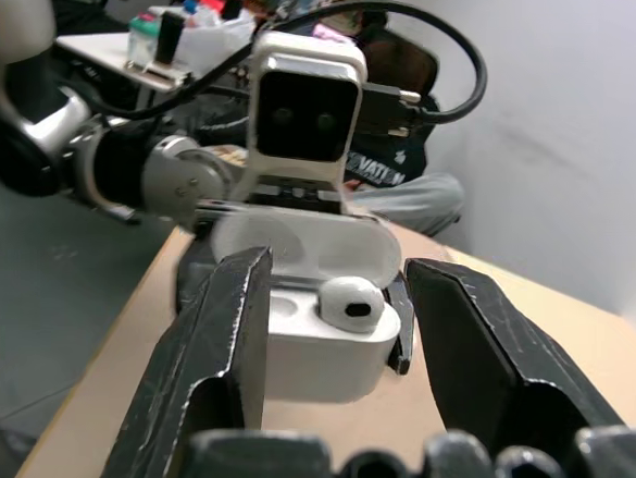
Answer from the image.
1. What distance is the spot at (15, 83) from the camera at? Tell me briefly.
In camera coordinates, the spot at (15, 83) has a depth of 0.229 m.
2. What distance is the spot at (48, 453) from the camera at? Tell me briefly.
In camera coordinates, the spot at (48, 453) has a depth of 0.215 m.
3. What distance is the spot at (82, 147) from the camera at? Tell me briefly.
In camera coordinates, the spot at (82, 147) has a depth of 0.271 m.
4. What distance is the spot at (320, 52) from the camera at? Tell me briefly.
In camera coordinates, the spot at (320, 52) has a depth of 0.163 m.
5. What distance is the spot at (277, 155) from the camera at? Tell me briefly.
In camera coordinates, the spot at (277, 155) has a depth of 0.174 m.
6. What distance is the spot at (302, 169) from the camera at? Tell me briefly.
In camera coordinates, the spot at (302, 169) has a depth of 0.178 m.
